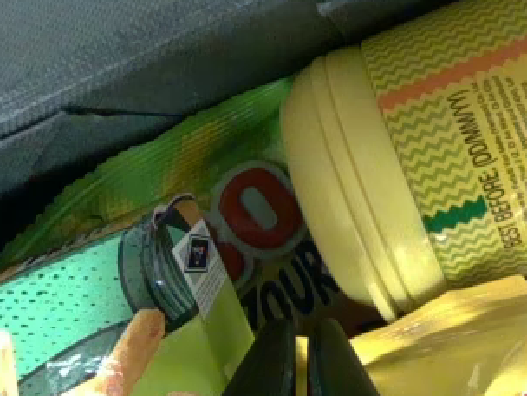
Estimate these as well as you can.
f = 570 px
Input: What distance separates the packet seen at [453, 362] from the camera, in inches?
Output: Approximately 3.8 inches.
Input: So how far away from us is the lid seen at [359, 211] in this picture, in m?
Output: Approximately 0.095 meters.
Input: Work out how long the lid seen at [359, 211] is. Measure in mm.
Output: Approximately 47 millimeters.
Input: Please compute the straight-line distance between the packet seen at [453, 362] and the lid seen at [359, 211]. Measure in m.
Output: Approximately 0.031 meters.
